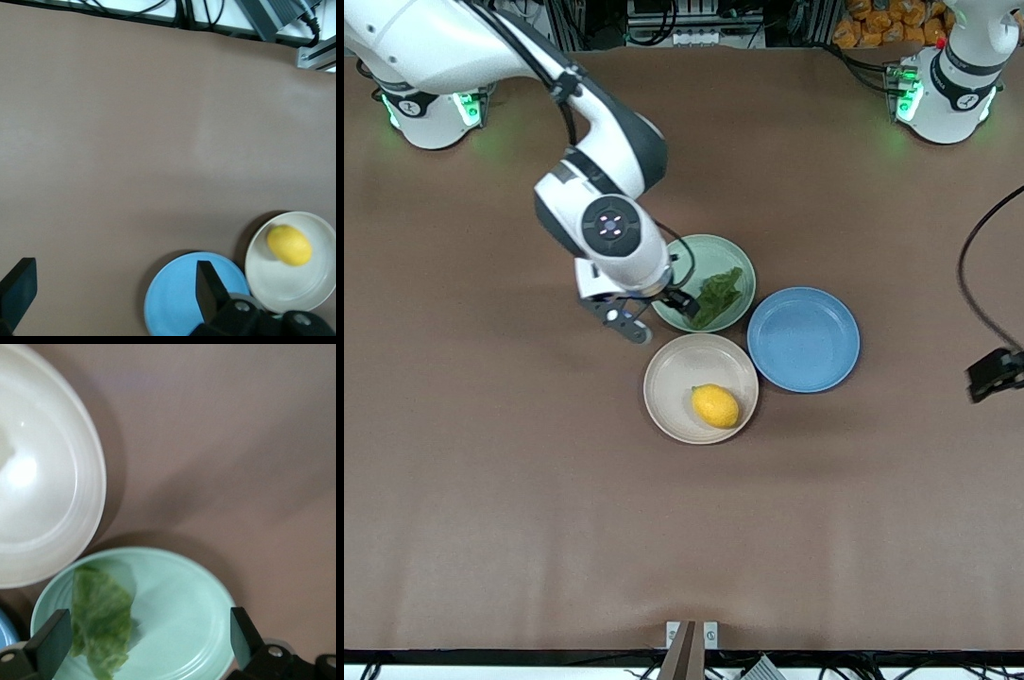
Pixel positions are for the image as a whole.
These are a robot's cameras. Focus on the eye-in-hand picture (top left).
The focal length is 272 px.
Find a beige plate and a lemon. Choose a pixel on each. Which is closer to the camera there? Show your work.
Beige plate: at (320, 281), depth: about 53.4 cm
Lemon: at (288, 245), depth: about 46.9 cm
Comparison: 46.9 < 53.4
Closer: lemon
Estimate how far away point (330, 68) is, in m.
0.519
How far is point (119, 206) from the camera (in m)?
0.500
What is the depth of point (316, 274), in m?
0.537
